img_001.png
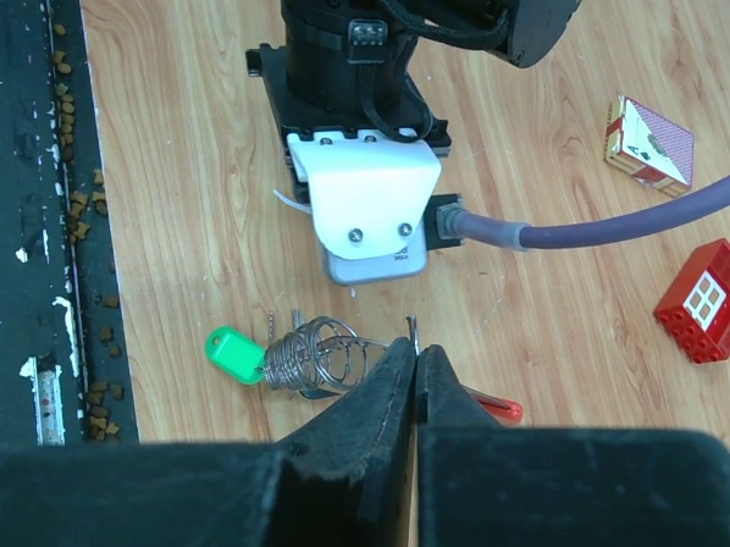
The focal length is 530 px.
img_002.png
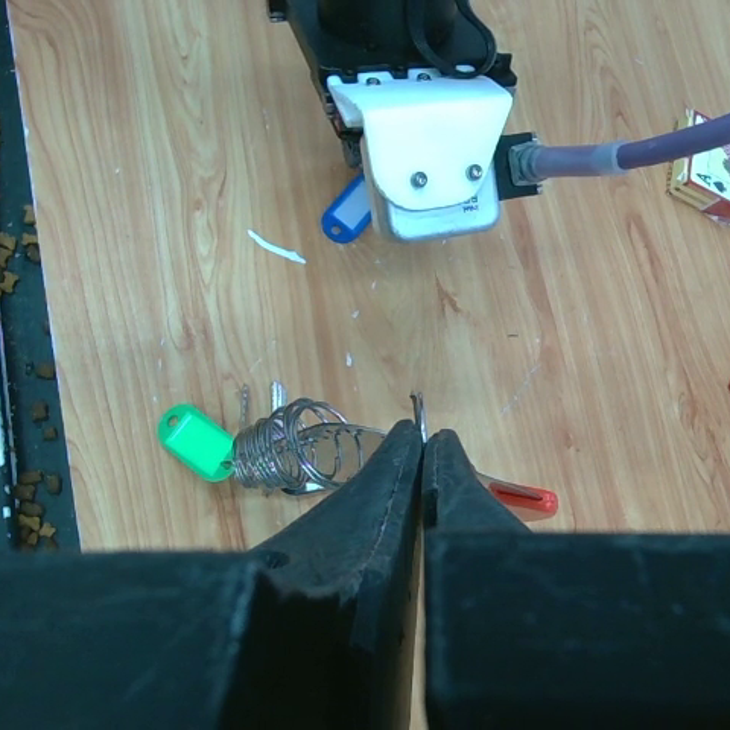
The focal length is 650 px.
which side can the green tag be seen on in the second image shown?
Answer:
Left
